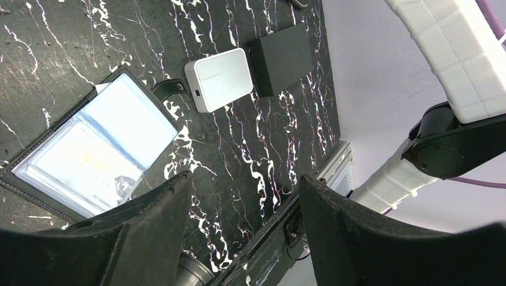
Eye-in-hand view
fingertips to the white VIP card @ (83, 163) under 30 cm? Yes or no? yes
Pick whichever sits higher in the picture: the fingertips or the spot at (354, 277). the fingertips
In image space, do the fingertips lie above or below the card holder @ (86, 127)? below
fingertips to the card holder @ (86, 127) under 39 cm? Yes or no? yes
